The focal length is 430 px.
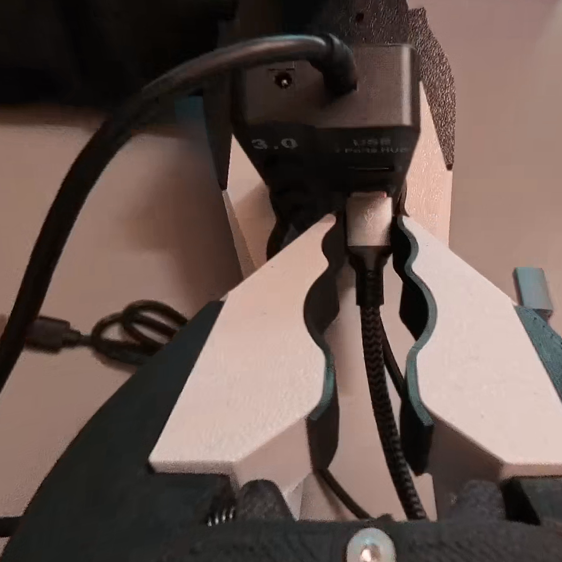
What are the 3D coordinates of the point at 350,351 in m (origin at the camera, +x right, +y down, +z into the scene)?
(0.045, 0.042, 0.256)

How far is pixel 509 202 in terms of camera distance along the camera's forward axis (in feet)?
0.970

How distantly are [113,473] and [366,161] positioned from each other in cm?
8.9

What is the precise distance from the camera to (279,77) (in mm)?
103

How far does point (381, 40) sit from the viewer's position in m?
0.168

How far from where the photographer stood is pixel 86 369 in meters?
0.248

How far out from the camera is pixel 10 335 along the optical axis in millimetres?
120

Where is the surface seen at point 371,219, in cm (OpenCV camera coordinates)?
(3.0, -2.0, 13.2)

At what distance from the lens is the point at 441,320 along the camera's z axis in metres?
0.084

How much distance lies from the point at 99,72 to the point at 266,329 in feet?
0.796

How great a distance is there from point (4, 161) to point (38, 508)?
26.8cm

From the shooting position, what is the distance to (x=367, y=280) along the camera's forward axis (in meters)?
0.133

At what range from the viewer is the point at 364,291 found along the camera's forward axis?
13.4 cm

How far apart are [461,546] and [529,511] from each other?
1.4 cm

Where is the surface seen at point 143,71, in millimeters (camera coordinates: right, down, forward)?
(-75, -122, 266)

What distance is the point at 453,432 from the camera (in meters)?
0.065
